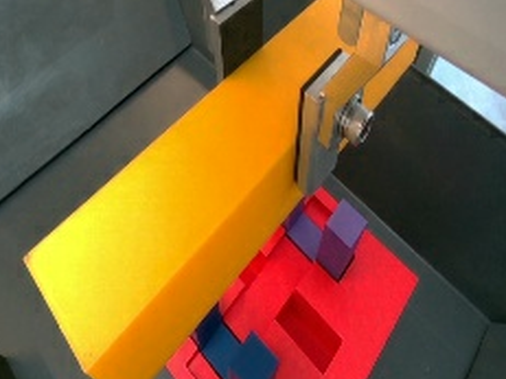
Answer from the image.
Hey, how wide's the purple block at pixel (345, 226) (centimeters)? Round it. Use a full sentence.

The purple block at pixel (345, 226) is approximately 3 cm in width.

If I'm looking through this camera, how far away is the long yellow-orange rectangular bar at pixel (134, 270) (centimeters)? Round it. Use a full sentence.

Measured from the camera, the long yellow-orange rectangular bar at pixel (134, 270) is 10 cm away.

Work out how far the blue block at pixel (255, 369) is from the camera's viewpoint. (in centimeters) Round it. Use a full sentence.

The blue block at pixel (255, 369) has a depth from the camera of 28 cm.

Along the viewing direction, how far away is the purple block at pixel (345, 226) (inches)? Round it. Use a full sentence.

From the viewpoint of this photo, the purple block at pixel (345, 226) is 13 in away.

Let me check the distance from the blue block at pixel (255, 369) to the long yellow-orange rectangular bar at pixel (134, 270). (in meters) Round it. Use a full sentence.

The distance from the blue block at pixel (255, 369) to the long yellow-orange rectangular bar at pixel (134, 270) is 0.20 m.

